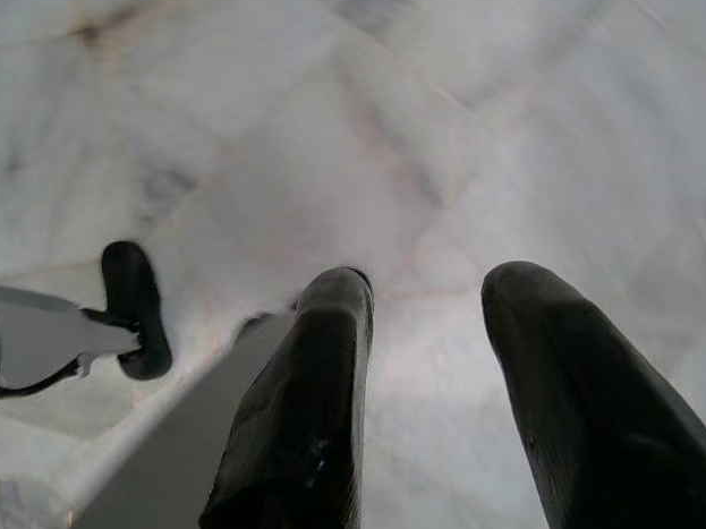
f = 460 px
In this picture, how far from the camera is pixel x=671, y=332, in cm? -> 63.9 centimeters
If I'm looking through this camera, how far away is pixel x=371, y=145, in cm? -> 62.4 centimeters
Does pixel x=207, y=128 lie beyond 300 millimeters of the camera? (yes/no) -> yes
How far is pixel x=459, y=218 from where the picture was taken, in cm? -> 62.9 centimeters
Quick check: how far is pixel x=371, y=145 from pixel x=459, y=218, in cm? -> 15.7 centimeters
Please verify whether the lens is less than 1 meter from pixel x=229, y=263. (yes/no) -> yes
